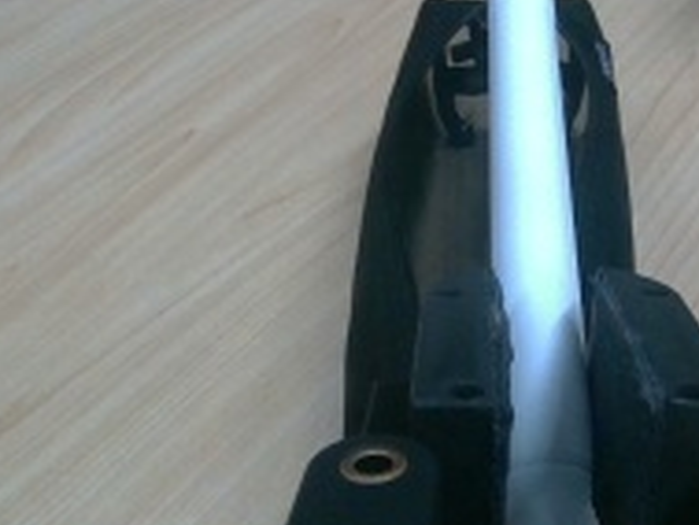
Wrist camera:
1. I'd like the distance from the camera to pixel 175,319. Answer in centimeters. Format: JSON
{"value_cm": 29.2}
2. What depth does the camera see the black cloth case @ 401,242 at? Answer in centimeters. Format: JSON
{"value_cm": 21.3}
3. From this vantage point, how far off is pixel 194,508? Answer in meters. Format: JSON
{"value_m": 0.242}
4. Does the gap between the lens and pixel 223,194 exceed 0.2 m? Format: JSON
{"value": true}
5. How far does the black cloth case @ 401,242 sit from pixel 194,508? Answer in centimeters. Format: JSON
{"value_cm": 10.3}
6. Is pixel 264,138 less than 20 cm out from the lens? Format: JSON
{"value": false}
